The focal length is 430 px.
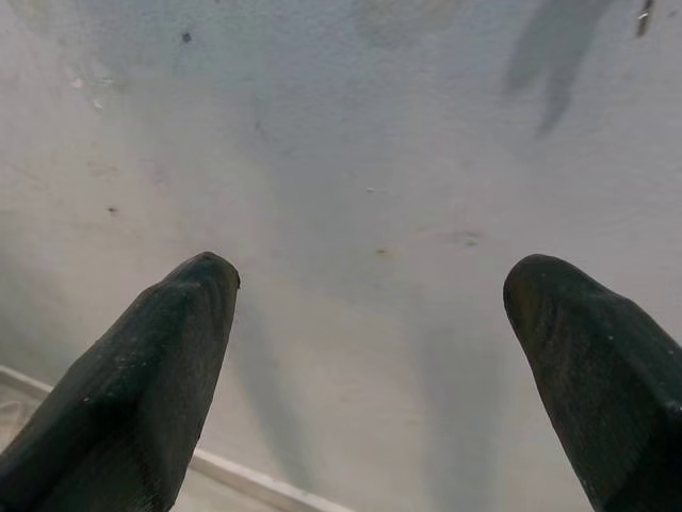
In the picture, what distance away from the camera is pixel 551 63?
22.9 centimetres

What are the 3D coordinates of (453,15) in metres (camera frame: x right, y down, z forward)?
(0.063, -0.129, 0.235)

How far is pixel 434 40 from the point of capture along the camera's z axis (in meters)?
0.246

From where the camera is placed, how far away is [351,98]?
0.287m

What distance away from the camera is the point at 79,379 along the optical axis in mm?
60

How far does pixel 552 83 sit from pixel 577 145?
0.039 meters

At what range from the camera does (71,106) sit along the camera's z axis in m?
0.405

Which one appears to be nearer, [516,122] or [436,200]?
[516,122]

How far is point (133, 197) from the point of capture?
44.8cm

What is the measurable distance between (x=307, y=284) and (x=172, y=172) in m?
0.164

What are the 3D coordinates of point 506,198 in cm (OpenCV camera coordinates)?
(11.1, -3.4, 28.4)

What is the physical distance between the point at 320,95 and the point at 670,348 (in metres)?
0.269

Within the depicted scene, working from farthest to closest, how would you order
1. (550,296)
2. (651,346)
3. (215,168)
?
(215,168)
(550,296)
(651,346)

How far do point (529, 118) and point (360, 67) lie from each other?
0.107 metres

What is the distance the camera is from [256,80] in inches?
12.14

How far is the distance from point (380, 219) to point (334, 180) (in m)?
0.047

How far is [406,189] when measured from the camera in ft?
1.018

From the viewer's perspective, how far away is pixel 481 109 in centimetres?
25.7

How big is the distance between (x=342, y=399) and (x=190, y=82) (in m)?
0.374

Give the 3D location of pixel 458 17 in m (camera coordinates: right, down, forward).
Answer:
(0.066, -0.128, 0.234)

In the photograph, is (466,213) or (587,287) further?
(466,213)

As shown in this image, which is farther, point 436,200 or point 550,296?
point 436,200

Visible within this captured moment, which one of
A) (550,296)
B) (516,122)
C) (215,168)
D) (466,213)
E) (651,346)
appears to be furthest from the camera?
(215,168)
